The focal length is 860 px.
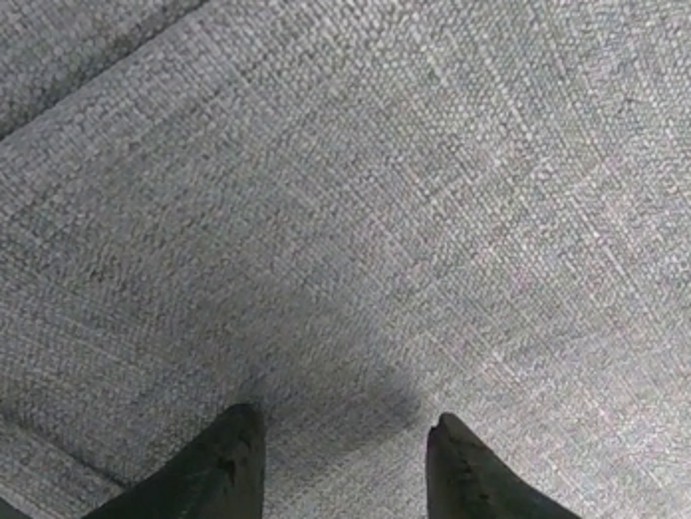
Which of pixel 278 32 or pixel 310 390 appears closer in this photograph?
pixel 278 32

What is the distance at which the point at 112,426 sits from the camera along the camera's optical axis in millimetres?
140

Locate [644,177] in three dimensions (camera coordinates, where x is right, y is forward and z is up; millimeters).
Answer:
(50, 145, 13)

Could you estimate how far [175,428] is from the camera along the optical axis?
0.471 feet

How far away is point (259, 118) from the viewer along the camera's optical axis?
122 mm

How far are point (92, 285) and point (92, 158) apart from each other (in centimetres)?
2.0

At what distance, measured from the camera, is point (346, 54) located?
0.122 meters

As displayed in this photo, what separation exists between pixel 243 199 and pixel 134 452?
0.161 ft

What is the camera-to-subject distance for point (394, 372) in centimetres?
15.1

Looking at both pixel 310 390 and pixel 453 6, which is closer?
pixel 453 6

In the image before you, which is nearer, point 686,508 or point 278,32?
point 278,32

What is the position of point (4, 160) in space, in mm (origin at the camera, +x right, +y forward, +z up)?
(-45, 115, 13)

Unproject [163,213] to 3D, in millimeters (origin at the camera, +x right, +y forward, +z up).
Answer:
(-26, 125, 6)

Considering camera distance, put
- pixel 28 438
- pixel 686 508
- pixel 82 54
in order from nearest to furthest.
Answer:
pixel 82 54
pixel 28 438
pixel 686 508

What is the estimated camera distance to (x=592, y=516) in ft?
0.602

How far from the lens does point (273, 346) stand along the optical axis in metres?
0.141

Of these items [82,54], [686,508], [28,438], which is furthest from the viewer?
[686,508]

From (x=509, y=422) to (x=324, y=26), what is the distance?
0.278 feet

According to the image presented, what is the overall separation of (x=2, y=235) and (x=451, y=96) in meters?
0.067

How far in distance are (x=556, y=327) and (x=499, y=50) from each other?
0.054m

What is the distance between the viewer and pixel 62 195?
11.9 cm

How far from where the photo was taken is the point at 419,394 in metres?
0.155

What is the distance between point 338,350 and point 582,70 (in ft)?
0.194
